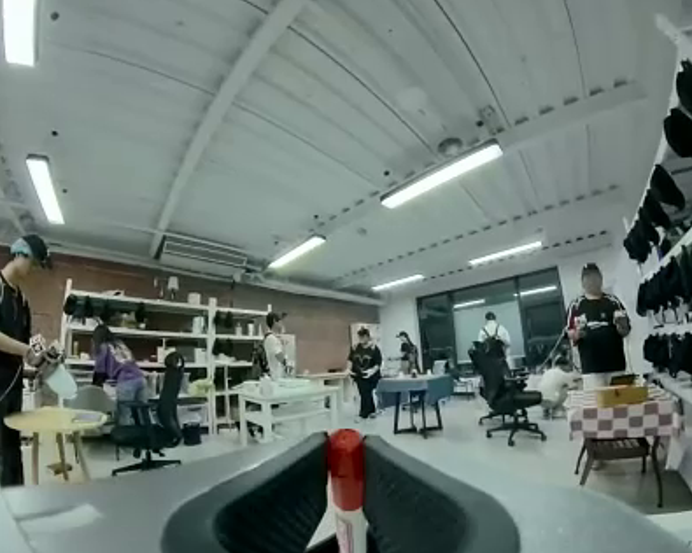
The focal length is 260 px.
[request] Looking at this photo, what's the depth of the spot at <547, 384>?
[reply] 106.5 in.
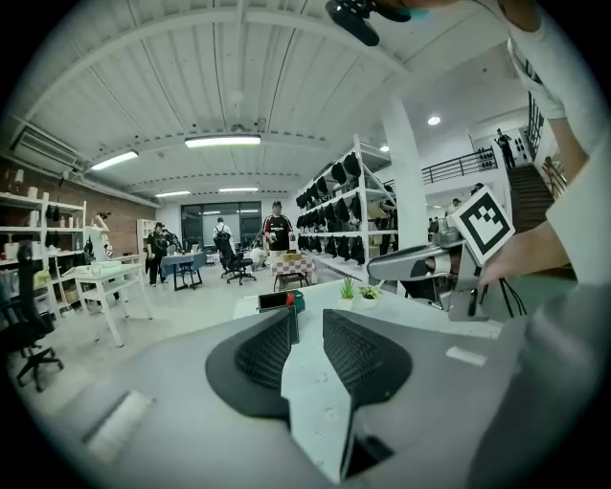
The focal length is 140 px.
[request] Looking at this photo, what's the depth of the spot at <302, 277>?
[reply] 89.5 in.
